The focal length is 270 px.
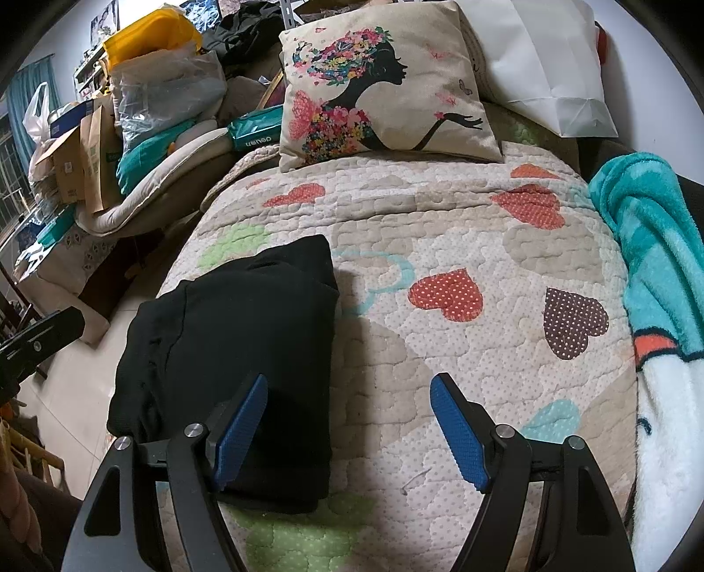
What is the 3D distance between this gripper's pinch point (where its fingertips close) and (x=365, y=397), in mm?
57

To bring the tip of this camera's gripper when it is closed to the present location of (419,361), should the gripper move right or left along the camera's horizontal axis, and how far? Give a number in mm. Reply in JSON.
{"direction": "right", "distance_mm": 50}

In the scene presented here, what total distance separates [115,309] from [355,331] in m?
1.25

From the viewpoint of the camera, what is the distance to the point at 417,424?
0.519 ft

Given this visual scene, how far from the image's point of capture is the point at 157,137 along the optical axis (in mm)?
461

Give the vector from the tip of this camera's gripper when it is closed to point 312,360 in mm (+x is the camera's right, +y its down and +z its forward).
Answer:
(-21, -4, 21)

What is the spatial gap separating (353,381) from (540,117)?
527 millimetres

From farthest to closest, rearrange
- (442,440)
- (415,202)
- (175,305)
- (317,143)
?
(317,143), (415,202), (175,305), (442,440)

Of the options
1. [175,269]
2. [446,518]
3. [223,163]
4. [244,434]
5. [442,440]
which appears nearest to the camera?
[244,434]

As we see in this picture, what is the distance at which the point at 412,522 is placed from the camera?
115 millimetres

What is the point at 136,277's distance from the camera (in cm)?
97.1

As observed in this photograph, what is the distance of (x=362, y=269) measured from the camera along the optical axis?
25.6cm

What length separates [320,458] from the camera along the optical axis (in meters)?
0.12

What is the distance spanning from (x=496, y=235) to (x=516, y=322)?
109 millimetres

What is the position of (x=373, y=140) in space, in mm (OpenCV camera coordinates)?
(39, -254, 366)

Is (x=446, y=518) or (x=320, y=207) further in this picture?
(x=320, y=207)

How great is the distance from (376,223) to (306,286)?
15.3 centimetres

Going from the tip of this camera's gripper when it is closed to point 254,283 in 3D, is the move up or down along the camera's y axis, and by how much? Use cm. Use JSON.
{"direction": "up", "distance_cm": 5.0}

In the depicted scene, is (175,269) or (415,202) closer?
(415,202)

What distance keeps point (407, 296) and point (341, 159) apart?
29.6cm

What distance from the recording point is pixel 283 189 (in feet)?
1.26

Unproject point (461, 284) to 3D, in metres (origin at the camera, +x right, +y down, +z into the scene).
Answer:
(0.100, -0.017, 0.224)

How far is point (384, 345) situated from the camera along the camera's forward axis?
202 mm

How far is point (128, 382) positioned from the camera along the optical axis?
14.1cm

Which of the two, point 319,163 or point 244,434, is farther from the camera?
point 319,163

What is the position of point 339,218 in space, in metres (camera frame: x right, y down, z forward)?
(-0.010, -0.100, 0.308)

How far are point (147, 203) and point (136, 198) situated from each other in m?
0.04
